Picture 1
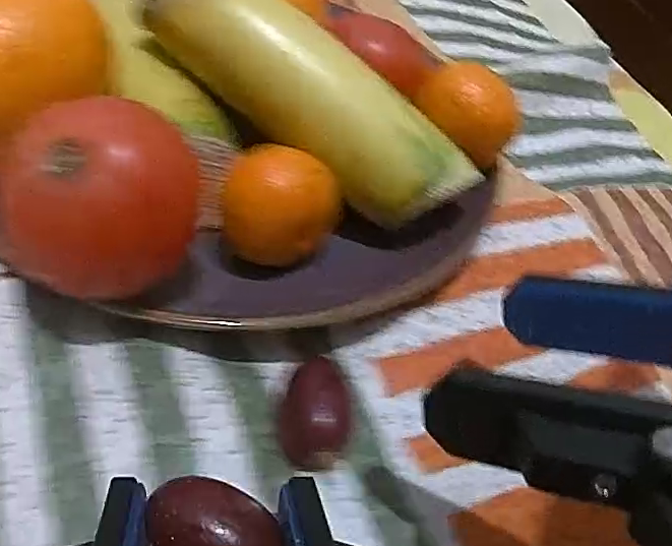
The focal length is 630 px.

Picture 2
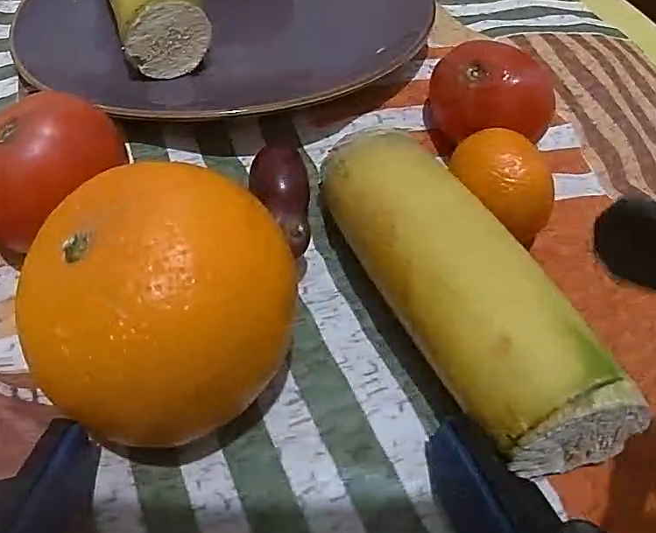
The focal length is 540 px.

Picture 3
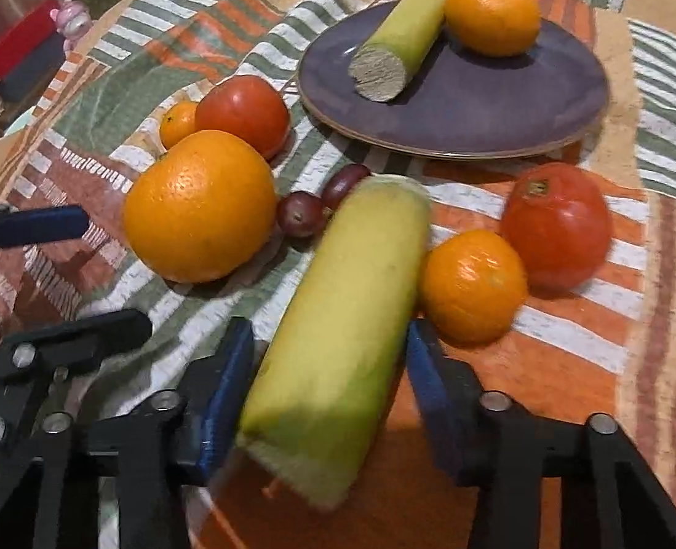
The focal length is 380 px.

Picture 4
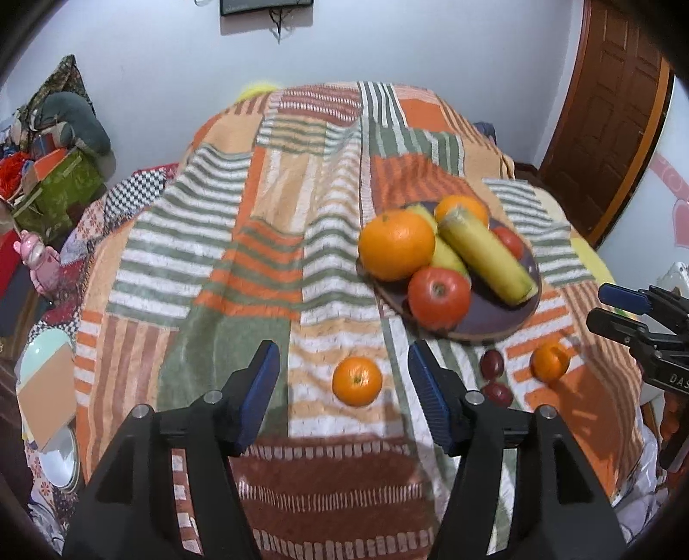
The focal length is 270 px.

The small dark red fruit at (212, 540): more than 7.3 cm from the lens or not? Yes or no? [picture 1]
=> yes
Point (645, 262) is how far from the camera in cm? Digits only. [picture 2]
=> 9.5
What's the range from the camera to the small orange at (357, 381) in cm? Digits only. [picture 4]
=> 16.2
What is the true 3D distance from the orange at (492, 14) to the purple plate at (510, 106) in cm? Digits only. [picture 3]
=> 6.1
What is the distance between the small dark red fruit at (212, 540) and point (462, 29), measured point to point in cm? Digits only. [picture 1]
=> 30.4
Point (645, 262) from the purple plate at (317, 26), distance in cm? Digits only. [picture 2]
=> 18.2
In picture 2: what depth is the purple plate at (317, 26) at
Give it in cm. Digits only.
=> 22.6
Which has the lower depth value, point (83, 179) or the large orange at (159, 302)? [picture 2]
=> large orange at (159, 302)
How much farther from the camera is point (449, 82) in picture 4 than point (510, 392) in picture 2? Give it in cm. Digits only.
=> 100.6
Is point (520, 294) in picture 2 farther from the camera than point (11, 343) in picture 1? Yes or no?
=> no
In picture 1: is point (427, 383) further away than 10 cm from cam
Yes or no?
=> yes
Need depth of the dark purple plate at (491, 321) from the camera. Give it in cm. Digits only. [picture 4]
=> 21.1
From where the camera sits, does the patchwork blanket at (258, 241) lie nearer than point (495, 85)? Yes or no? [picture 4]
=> yes
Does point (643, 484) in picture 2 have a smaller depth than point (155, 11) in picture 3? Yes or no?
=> yes
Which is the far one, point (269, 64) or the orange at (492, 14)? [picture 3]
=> point (269, 64)
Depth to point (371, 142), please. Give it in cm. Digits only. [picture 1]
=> 17.6
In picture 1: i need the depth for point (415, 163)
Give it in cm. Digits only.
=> 17.6
